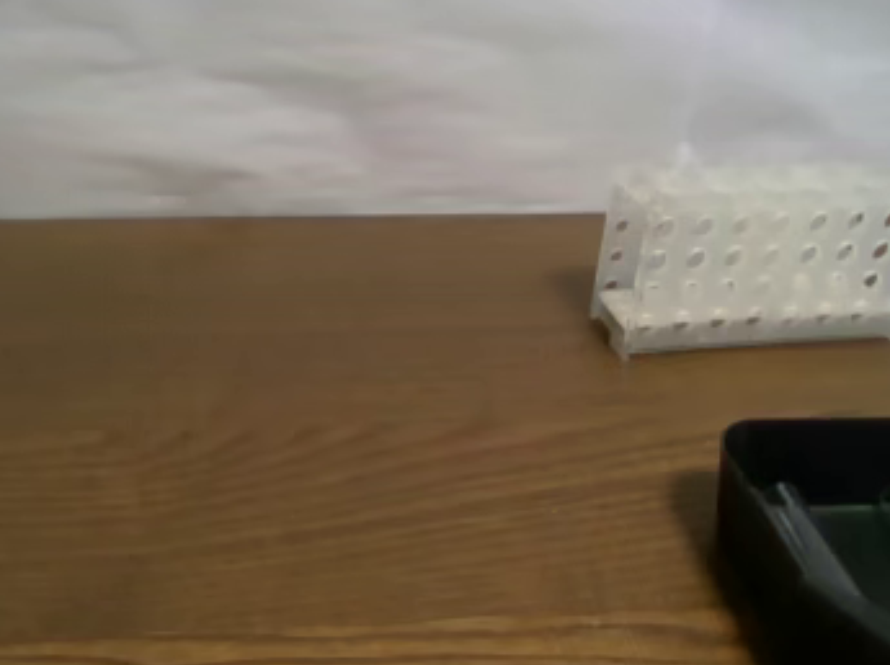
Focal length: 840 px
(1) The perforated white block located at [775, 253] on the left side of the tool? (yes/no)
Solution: No
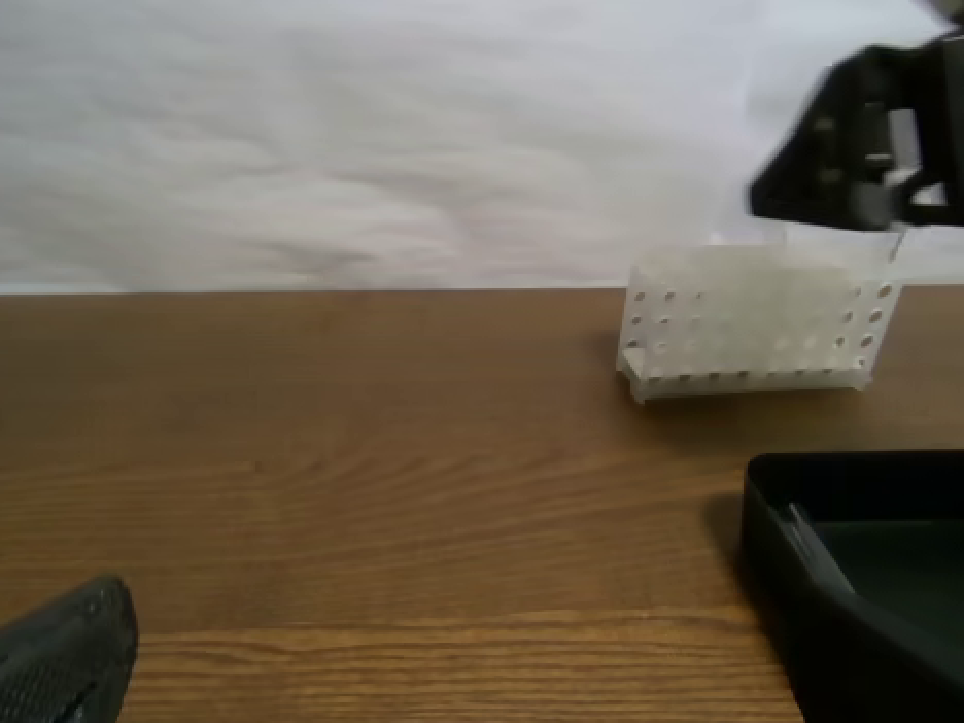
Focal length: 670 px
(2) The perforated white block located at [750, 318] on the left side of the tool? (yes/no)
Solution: No
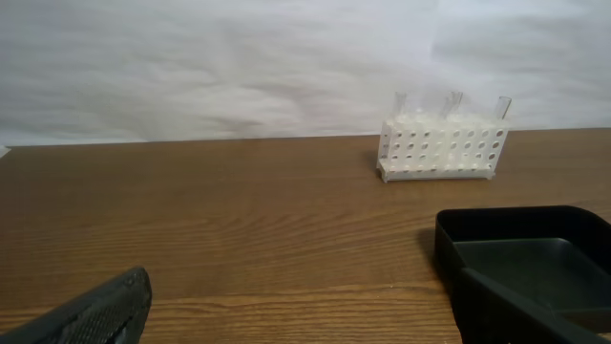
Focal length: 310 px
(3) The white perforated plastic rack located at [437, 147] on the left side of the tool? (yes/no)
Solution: No
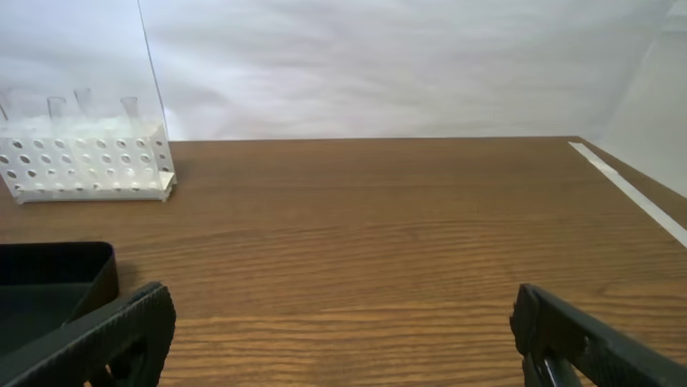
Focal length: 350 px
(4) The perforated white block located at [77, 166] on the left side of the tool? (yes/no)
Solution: Yes
